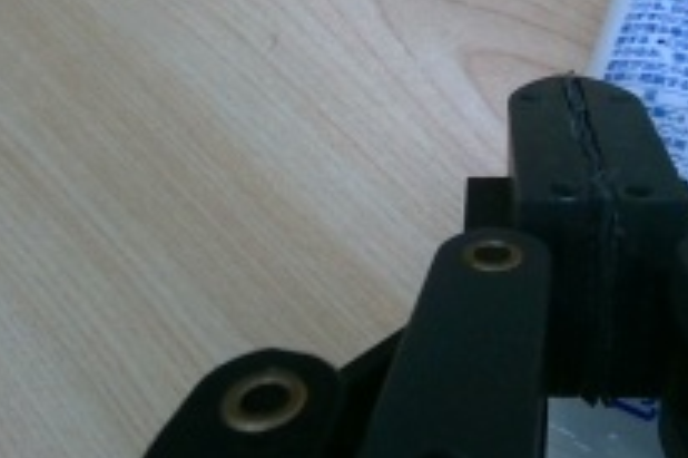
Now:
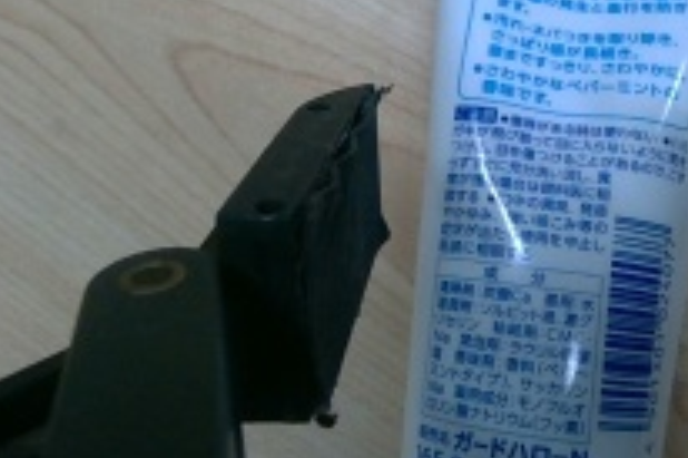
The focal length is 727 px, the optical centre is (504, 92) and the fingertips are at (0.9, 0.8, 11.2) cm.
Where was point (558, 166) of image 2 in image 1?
out of view
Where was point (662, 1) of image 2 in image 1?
out of view
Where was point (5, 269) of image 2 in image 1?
[203, 152]
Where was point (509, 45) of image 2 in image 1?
out of view
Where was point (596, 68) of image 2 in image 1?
out of view
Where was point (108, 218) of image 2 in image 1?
[299, 118]
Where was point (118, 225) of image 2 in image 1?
[306, 124]
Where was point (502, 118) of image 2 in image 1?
out of view
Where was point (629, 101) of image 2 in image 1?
out of view
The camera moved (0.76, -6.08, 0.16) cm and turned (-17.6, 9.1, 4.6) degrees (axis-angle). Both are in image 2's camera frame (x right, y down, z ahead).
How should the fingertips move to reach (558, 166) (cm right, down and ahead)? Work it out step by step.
Match in image 1: out of view, so can't triangulate
Estimated depth ≈ 11.9 cm
Right of the camera = (x - centre x) × depth / focal length = (558 - 504) × 11.9 / 727 = 0.9 cm
Down from the camera = (y - centre y) × depth / focal length = (166 - 92) × 11.9 / 727 = 1.2 cm
Offset = (right, down, depth) - fingertips = (0.9, 1.2, 11.9) - (0.9, 0.8, 11.2) = (0.0, 0.4, 0.7) cm
Between the fingers? maybe
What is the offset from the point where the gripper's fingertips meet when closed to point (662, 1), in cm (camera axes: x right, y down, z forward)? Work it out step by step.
Match in image 1: out of view, so can't triangulate
Estimated depth ≈ 13.1 cm
Right of the camera = (x - centre x) × depth / focal length = (662 - 504) × 13.1 / 727 = 2.8 cm
Down from the camera = (y - centre y) × depth / focal length = (1 - 92) × 13.1 / 727 = -1.6 cm
Offset = (right, down, depth) - fingertips = (2.8, -1.6, 13.1) - (0.9, 0.8, 11.2) = (1.9, -2.4, 1.9) cm
Between the fingers? no
